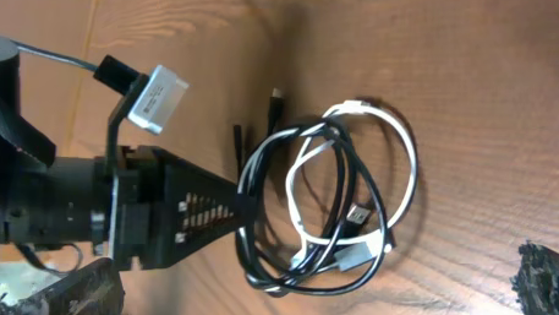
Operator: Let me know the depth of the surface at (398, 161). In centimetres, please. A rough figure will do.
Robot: Looks like 24 centimetres.
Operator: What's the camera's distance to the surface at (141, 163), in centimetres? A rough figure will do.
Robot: Somewhere near 26 centimetres.
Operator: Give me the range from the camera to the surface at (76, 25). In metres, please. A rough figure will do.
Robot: Roughly 0.85 metres from the viewpoint.
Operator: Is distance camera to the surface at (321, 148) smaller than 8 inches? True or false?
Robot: false
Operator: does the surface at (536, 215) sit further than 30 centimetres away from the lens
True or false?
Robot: false
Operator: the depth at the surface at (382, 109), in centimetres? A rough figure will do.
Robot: That's 25 centimetres.
